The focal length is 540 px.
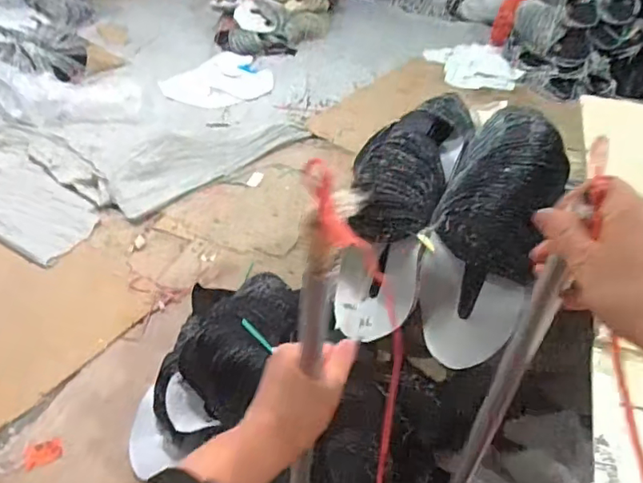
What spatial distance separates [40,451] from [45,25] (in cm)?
192.7

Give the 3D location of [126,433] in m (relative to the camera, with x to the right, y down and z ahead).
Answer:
(-0.409, 0.404, 1.135)

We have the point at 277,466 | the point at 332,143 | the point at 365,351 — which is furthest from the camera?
the point at 332,143

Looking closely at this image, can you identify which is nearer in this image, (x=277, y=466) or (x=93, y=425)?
(x=277, y=466)

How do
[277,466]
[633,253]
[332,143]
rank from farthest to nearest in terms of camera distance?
[332,143], [277,466], [633,253]

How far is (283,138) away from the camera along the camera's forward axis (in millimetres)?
1991

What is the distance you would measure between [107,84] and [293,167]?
921 millimetres

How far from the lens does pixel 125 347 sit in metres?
1.295

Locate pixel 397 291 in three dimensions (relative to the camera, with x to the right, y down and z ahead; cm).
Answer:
(13.6, 8.9, 96.2)

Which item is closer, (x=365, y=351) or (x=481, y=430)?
(x=481, y=430)

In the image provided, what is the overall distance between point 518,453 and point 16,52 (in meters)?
2.248

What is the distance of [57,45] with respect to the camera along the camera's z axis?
2.274 m

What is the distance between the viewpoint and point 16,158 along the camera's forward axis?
70.26 inches

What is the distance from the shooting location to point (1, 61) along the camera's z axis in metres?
2.072

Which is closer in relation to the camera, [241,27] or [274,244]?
[274,244]

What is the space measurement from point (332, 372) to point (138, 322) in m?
1.030

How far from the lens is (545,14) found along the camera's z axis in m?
2.269

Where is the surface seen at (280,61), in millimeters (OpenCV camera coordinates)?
(-190, -833, 2495)

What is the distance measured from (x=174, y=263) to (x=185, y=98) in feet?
3.215

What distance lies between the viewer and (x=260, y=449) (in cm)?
39.6

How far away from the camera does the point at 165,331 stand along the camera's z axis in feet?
4.354

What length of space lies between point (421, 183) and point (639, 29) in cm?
188.2

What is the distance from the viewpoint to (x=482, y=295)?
90.2 centimetres
